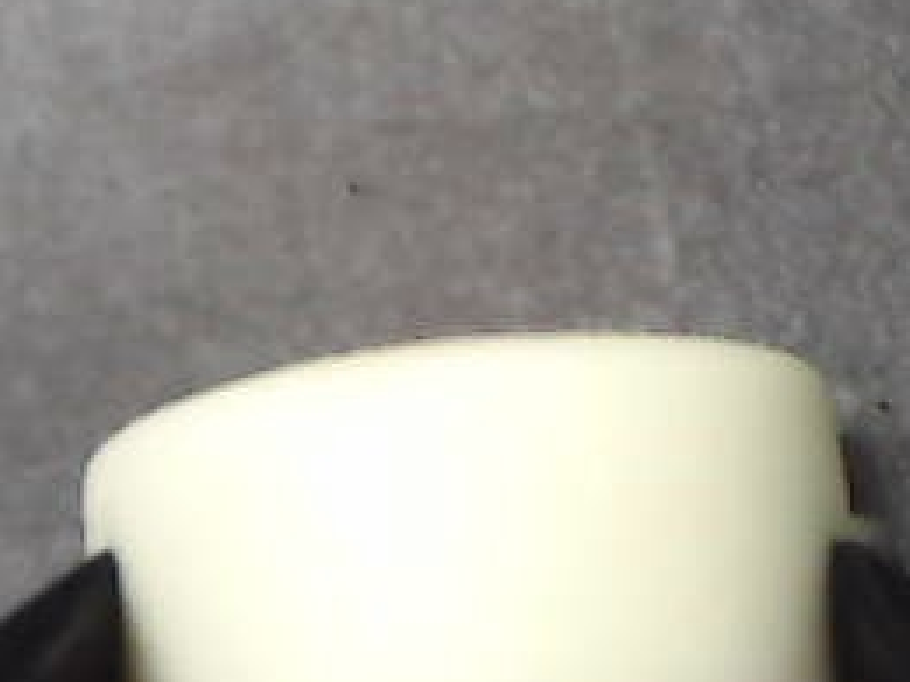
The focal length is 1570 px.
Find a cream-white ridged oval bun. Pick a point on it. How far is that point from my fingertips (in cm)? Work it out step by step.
Where the fingertips would meet: at (484, 604), depth ≈ 12.3 cm
Cream-white ridged oval bun: at (481, 596), depth ≈ 10.2 cm
Ahead = object depth - fingertip depth = 10.2 - 12.3 = -2.1 cm
Right of the fingertips ≈ 0.0 cm
Down from the fingertips ≈ -0.6 cm
Total distance = sqrt(ahead^2 + right^2 + down^2) = sqrt((-2.1)^2 + 0.0^2 + (-0.6)^2) = 2.2 cm
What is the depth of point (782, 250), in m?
0.151
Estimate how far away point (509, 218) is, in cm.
15.2
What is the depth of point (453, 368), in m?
0.107
